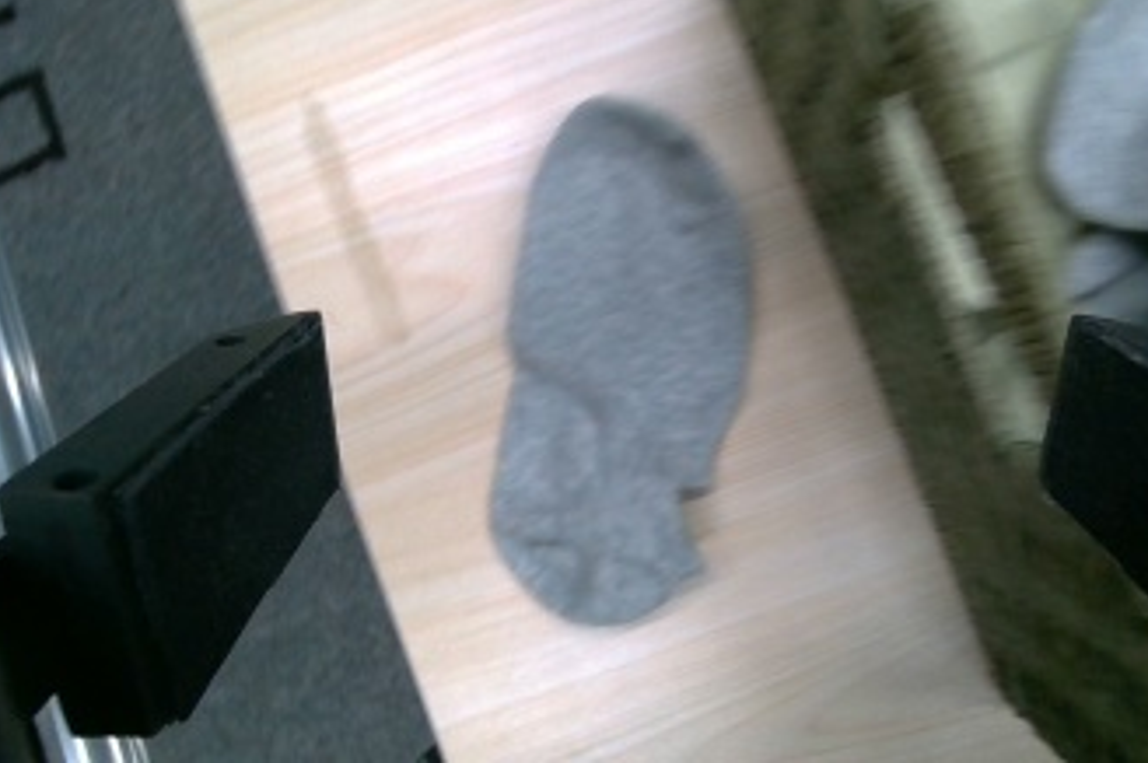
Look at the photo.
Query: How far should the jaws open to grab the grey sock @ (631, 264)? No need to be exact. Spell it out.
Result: Seven centimetres
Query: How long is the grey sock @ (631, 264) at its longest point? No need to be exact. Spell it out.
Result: Sixteen centimetres
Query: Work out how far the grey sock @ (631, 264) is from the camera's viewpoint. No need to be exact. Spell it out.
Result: Twenty-four centimetres
